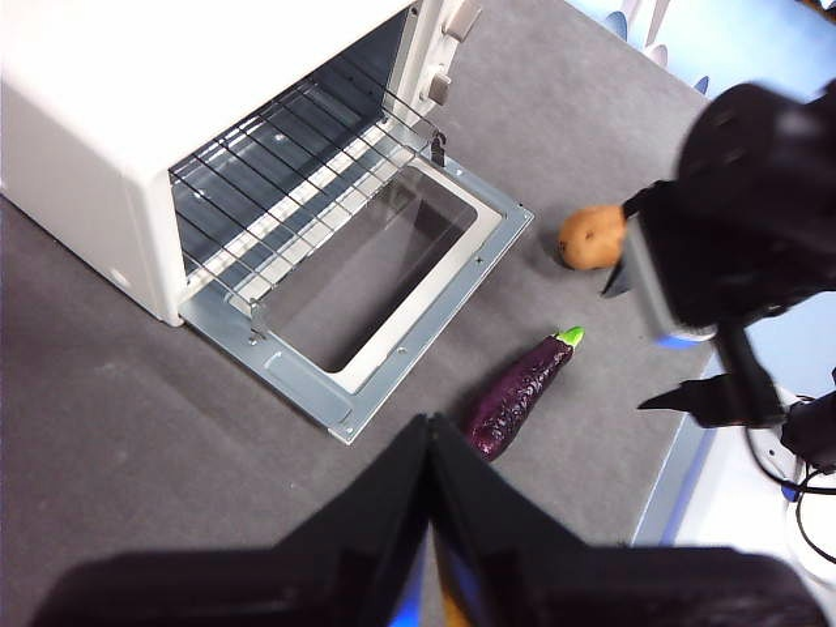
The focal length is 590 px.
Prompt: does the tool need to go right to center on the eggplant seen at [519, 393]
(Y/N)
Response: Y.

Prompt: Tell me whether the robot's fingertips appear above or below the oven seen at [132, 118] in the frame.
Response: Below.

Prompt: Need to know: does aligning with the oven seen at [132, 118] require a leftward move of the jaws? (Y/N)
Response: Y.

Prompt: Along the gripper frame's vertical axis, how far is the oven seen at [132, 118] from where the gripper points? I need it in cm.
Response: 5.8 cm up.

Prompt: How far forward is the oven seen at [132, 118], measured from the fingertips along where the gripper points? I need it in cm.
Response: 22.2 cm.

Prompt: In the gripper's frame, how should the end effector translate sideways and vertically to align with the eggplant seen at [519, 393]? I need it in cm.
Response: 7.5 cm right / 16.3 cm down.

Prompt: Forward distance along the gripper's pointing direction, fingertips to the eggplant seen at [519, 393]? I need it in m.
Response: 0.333 m.

